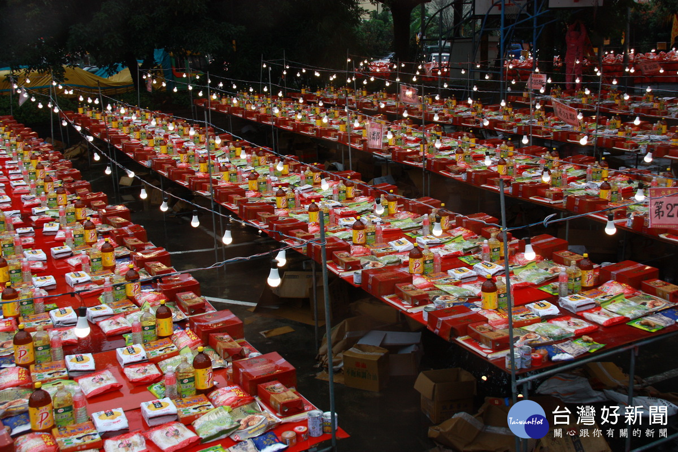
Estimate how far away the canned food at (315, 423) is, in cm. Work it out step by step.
Endpoints: (315, 409), (315, 436)
Actual size ≈ 22.2 cm
Apparent size = 436 - 409 = 27 px
Focal length ≈ 650 px
Distance = focal length * actual size / apparent size = 650 * 22.2 / 27 = 534.4 cm
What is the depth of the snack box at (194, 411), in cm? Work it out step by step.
Endpoints: (177, 415), (214, 406)
Actual size ≈ 32.4 cm
Apparent size = sqrt((214 - 177)^2 + (415 - 406)^2) = 38 px
Distance = focal length * actual size / apparent size = 650 * 32.4 / 38 = 554.2 cm
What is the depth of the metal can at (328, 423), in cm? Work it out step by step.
Endpoints: (329, 411), (329, 433)
Actual size ≈ 18.3 cm
Apparent size = 433 - 411 = 22 px
Distance = focal length * actual size / apparent size = 650 * 18.3 / 22 = 540.7 cm
